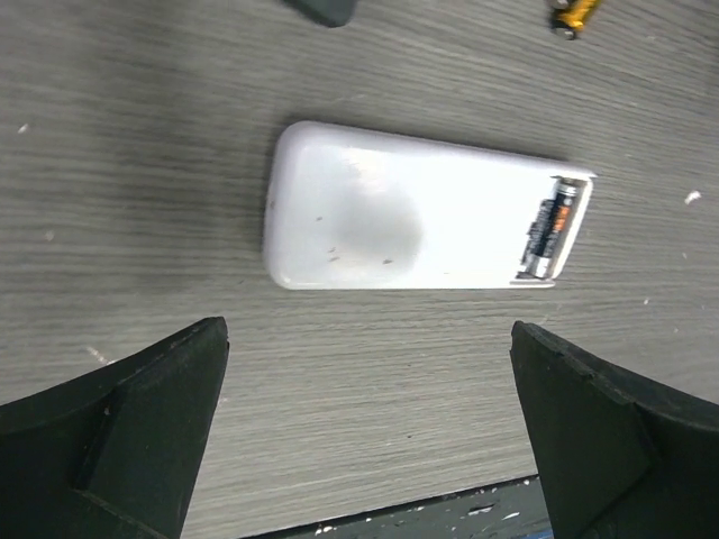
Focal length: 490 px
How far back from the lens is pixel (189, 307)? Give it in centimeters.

16.8 cm

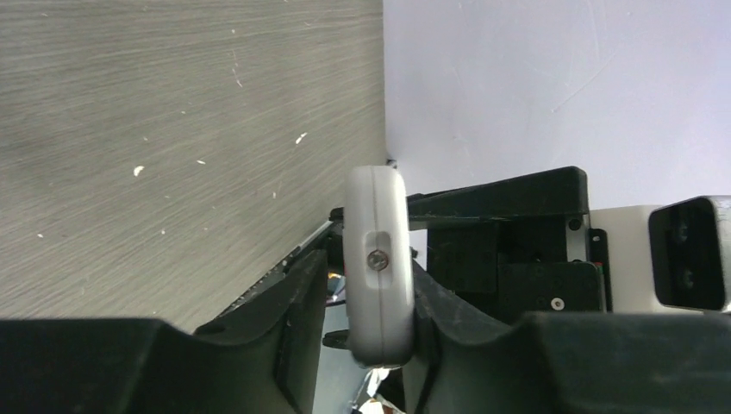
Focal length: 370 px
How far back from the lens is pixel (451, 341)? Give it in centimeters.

6.3 cm

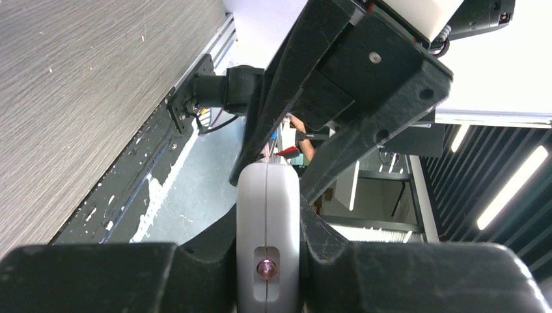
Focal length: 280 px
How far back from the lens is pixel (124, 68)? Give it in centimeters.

37.0 cm

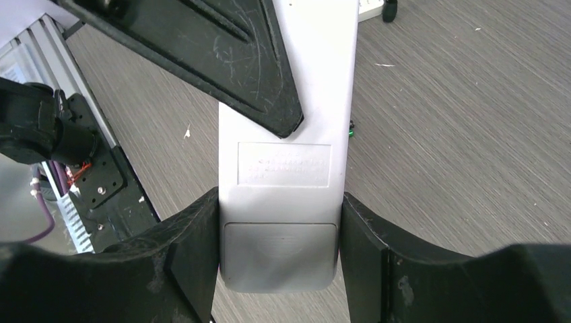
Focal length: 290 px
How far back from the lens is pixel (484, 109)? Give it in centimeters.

34.6 cm

